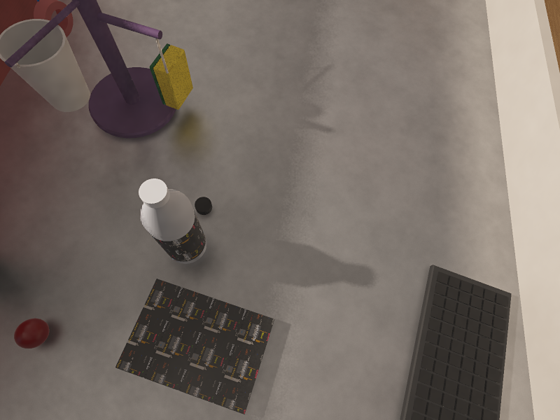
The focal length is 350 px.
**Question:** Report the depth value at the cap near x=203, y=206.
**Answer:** 22.6 inches

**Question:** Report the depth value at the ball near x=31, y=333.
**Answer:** 18.2 inches

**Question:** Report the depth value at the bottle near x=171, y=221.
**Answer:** 16.0 inches

